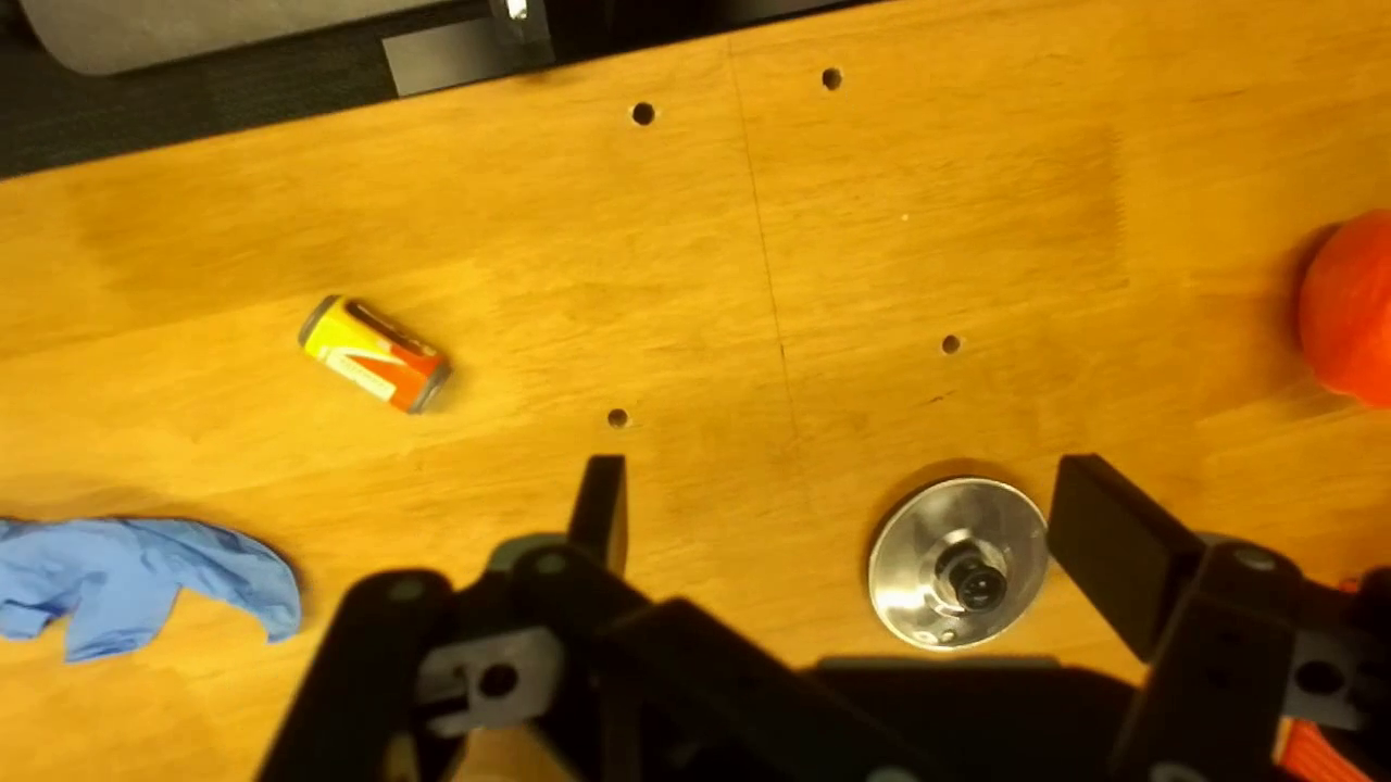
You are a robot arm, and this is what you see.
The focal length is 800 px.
The true length of the small cylinder located at (375, 352), not its pixel size, is 0.057 m.
The real-world width of the small cylinder located at (375, 352) is close to 0.028 m.
As the crow flies, the small cylinder located at (375, 352) to the table located at (522, 239) is 0.077 m.
The vector from the lid located at (959, 564) to the tomato located at (1352, 308) has a length of 0.203 m.
